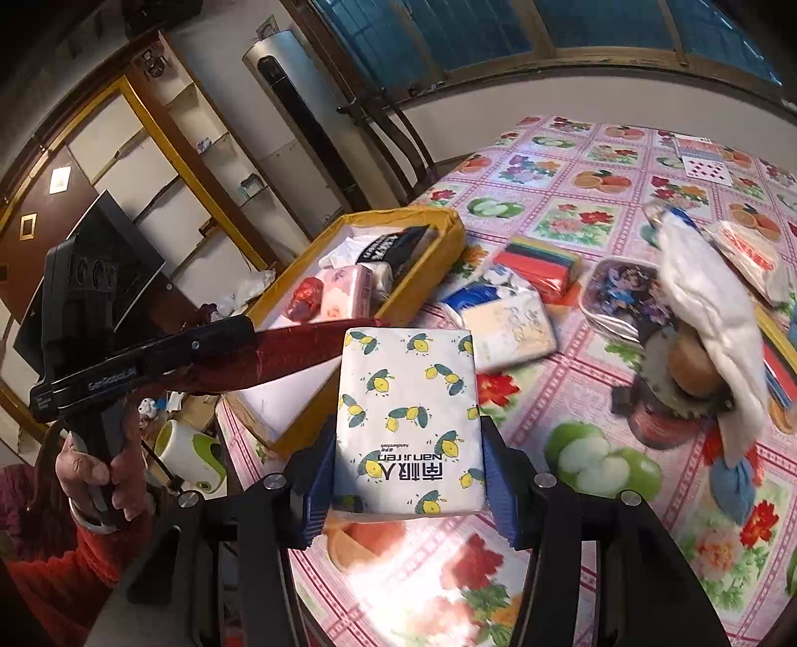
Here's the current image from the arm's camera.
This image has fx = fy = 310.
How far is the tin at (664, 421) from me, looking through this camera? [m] Estimated at 0.117 metres.
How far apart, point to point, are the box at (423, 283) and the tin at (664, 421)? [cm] It's about 24.4 centimetres.
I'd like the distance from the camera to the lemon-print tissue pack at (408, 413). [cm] It's about 10.6 centimetres away.
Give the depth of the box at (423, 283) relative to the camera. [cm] About 30.2 centimetres.
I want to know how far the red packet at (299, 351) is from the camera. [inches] Approximately 7.6 inches.
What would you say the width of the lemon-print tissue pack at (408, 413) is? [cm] I'd say 5.1 centimetres.
